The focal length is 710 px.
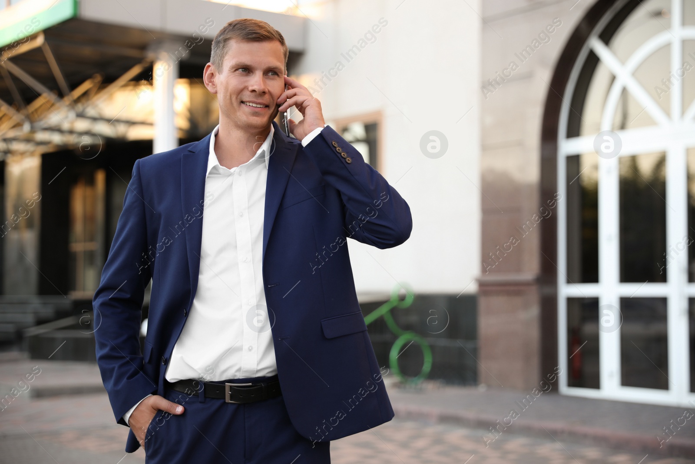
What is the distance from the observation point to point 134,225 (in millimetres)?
2281

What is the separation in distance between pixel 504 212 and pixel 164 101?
18.5 feet

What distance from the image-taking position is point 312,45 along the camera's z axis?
469 inches

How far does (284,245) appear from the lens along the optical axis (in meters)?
2.17

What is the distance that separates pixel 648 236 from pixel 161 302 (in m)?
6.95

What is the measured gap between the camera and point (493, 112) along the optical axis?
29.7 ft

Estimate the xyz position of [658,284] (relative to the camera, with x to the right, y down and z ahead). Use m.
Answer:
(3.41, 0.57, 7.82)

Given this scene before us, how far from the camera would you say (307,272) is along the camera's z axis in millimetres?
2135

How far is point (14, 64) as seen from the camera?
41.3 ft

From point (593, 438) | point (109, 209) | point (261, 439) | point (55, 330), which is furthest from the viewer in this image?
point (109, 209)

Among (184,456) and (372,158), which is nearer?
(184,456)

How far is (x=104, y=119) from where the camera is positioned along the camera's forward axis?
15.6 meters

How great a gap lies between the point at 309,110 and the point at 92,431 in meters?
6.06

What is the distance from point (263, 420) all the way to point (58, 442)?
5.42 m

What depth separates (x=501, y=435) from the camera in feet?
22.1

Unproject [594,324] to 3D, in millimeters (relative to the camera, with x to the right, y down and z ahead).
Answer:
(2896, 1080, 8375)

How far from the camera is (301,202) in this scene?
7.30 feet

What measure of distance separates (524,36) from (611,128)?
1.52 meters

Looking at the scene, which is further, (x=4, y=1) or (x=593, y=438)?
(x=4, y=1)

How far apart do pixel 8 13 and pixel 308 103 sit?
10898mm

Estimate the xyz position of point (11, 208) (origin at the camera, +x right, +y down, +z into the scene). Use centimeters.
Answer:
(-892, -64, 1898)

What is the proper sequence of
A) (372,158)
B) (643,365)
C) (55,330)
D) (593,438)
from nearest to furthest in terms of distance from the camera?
1. (593,438)
2. (643,365)
3. (372,158)
4. (55,330)

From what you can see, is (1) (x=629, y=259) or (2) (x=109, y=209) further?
(2) (x=109, y=209)
